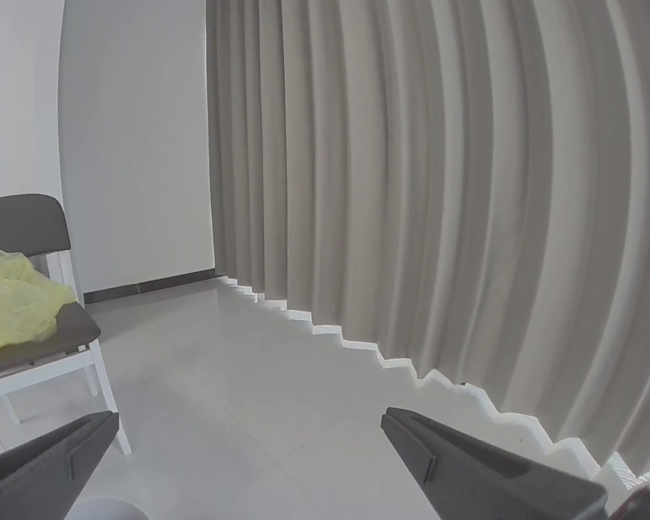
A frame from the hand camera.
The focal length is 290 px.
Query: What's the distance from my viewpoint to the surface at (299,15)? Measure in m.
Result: 1.31
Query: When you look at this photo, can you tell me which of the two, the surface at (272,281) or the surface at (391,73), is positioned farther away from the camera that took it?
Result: surface at (272,281)
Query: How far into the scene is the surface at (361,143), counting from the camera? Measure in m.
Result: 1.23
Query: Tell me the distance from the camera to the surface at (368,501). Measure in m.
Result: 0.62
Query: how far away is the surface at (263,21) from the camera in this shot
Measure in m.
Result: 1.46
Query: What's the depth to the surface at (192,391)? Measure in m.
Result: 0.96
